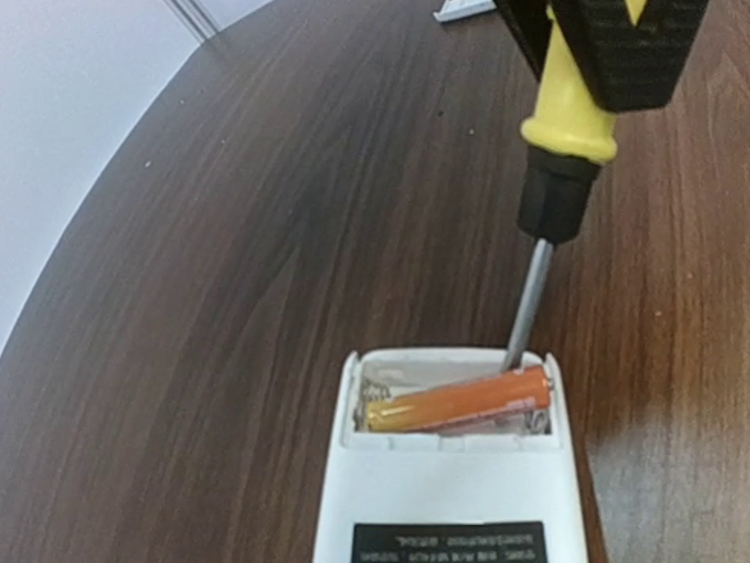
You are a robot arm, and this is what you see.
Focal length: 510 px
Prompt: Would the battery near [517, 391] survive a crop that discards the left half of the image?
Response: yes

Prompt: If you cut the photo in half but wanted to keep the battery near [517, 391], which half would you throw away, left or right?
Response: left

